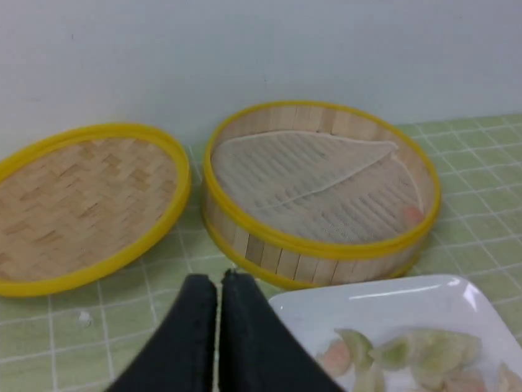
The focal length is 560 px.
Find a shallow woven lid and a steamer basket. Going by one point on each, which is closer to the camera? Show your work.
Shallow woven lid: at (71, 208), depth: about 61.4 cm
Steamer basket: at (323, 252), depth: about 52.2 cm
Depths: 52.2 < 61.4
Answer: steamer basket
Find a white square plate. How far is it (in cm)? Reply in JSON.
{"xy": [403, 301], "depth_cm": 54.8}
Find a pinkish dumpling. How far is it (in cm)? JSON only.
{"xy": [336, 357], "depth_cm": 50.1}
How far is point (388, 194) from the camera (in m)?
0.643
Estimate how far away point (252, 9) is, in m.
0.631
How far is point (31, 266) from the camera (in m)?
0.537
